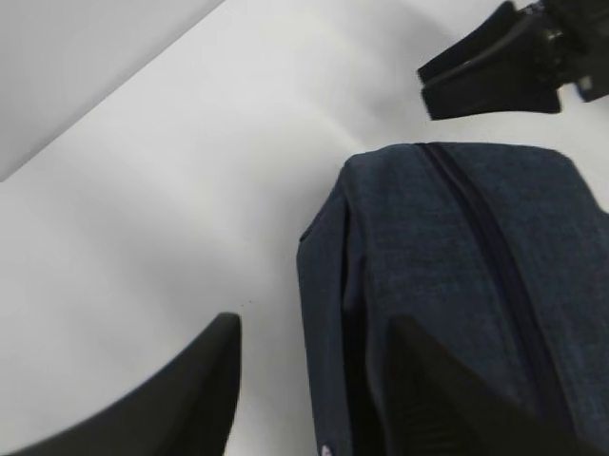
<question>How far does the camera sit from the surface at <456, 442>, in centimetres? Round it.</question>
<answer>7 cm</answer>
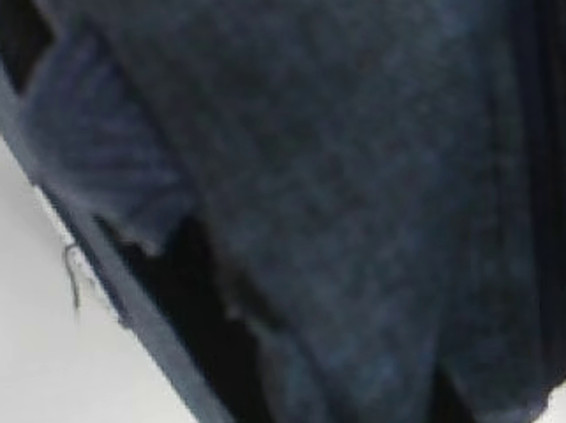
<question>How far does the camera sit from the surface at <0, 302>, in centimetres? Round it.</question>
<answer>23 cm</answer>
